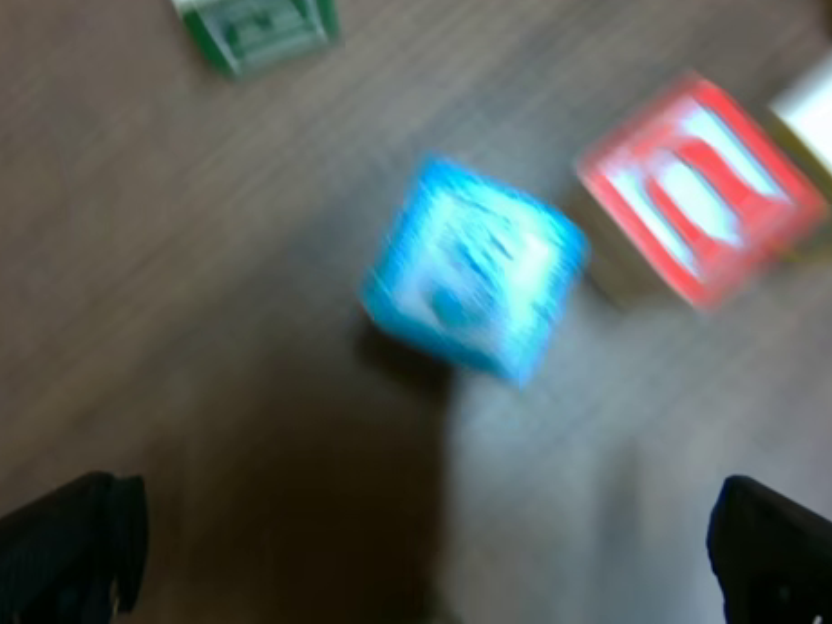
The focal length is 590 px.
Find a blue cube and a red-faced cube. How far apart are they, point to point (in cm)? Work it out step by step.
Blue cube: at (482, 263), depth ~ 10.1 cm
Red-faced cube: at (702, 205), depth ~ 10.1 cm
Gap across the image ~ 3.9 cm
Depth gap = 10.1 - 10.1 = 0.0 cm
Total distance = sqrt(gap across the image**2 + depth gap**2) = sqrt(3.9**2 + 0.0**2) = 3.9 cm
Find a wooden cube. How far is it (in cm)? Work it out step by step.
Position in the image: (261, 18)
Edge pixels: (187, 25), (337, 25)
Size in pixels = 337 - 187 = 150 px
Physical size ~ 3.3 cm
Distance from the camera = focal length * physical size / size in pixels = 590 * 3.3 / 150 = 13.0 cm
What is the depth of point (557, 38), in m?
0.14
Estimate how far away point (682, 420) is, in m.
0.13
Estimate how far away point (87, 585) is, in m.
0.08
